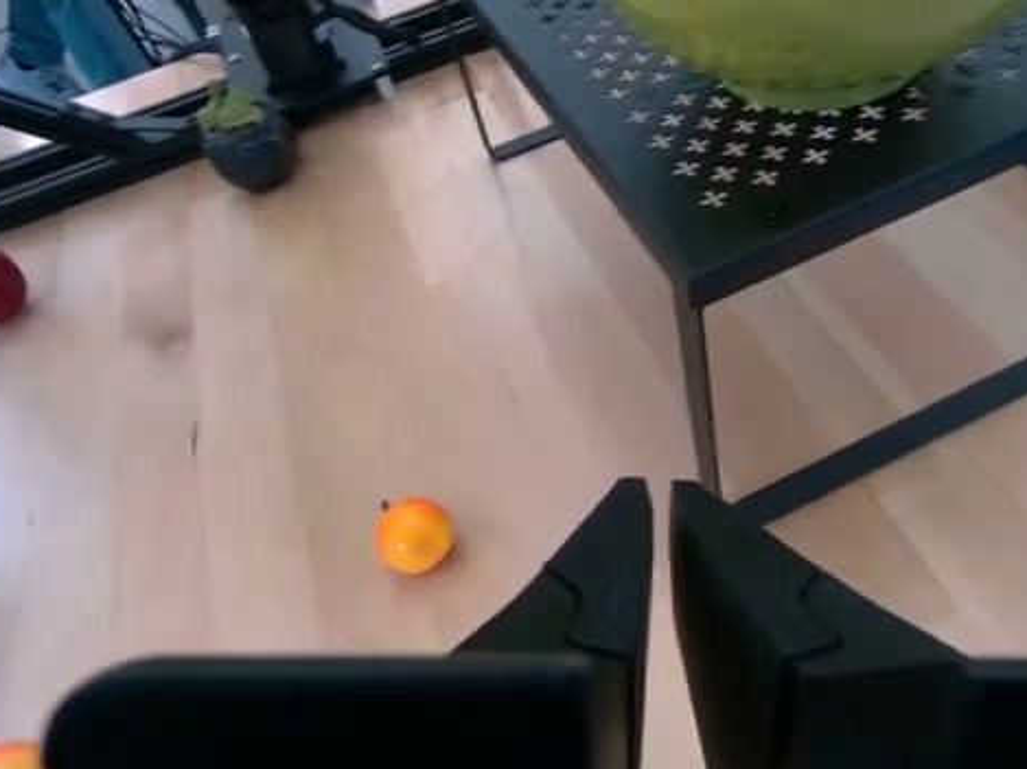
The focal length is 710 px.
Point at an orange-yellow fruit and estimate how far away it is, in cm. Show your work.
Position in the image: (412, 526)
Edges: (411, 500), (420, 572)
Size in pixels = √((420 − 411)² + (572 − 500)²) = 73 px
Physical size ≈ 3.0 cm
Distance from the camera = focal length × physical size ÷ size in pixels = 710 × 3.0 ÷ 73 = 29.2 cm
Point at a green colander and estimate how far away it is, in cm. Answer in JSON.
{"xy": [802, 53], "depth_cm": 16.5}
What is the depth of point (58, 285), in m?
0.485
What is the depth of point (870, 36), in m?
0.158
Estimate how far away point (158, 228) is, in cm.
50.5
